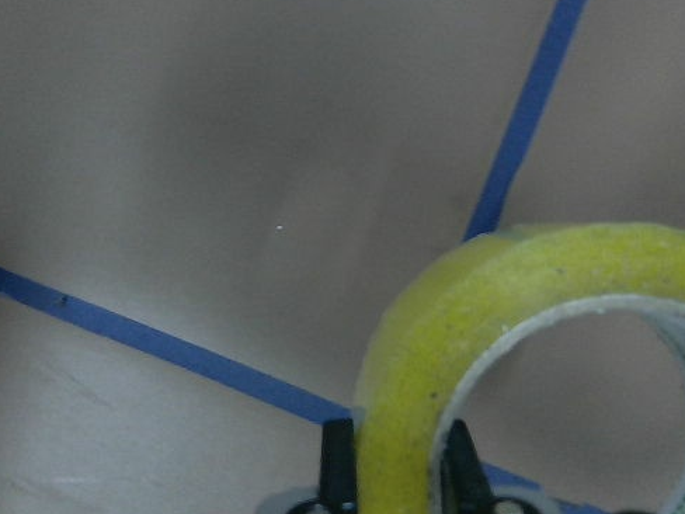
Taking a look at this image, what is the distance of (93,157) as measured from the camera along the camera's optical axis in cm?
25.0

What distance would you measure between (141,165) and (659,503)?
22.9 centimetres

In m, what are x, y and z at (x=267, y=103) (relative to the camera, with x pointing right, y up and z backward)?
(-0.028, 0.058, -0.243)

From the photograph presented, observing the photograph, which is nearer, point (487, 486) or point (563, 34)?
point (487, 486)

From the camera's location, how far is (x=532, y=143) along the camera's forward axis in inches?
9.29

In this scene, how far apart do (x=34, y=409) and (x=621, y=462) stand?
0.729 ft

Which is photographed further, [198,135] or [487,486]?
[198,135]

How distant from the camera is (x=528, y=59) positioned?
0.769 feet

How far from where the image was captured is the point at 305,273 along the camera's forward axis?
0.804 ft

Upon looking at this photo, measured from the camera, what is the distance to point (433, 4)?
0.774 feet

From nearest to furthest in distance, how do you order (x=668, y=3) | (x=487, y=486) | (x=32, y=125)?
(x=487, y=486)
(x=668, y=3)
(x=32, y=125)

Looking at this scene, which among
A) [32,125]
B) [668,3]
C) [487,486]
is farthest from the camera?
[32,125]

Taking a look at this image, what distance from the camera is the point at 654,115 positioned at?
232 millimetres

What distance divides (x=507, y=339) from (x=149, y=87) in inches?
6.75

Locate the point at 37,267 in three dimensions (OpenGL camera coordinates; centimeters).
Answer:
(-11.9, -0.4, -25.4)

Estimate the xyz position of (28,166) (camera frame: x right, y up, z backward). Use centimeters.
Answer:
(-12.2, 3.5, -25.2)

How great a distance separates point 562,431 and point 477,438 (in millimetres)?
31

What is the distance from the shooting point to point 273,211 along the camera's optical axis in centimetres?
24.5

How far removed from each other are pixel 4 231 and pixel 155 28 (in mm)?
98

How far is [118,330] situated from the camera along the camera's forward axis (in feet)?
0.83

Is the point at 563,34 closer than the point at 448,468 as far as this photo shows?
No

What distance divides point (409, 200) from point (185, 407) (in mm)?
116

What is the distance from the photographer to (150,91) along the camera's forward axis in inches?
9.69
